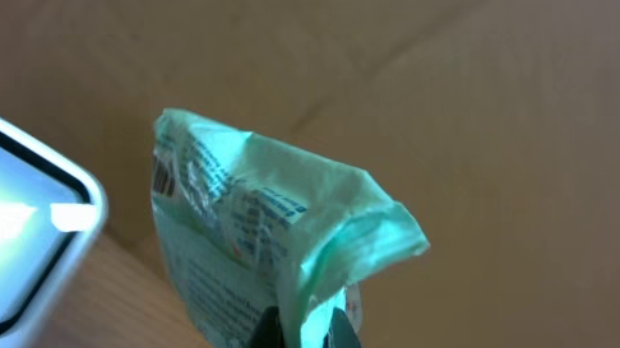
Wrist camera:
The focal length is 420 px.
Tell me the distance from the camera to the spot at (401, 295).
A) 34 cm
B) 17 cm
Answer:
A
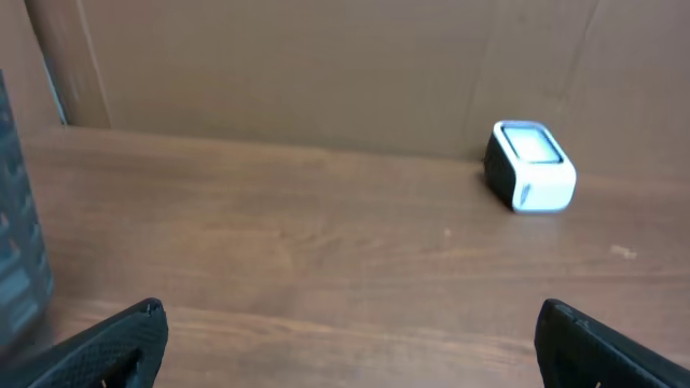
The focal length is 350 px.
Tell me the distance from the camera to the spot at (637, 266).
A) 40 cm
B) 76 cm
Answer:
A
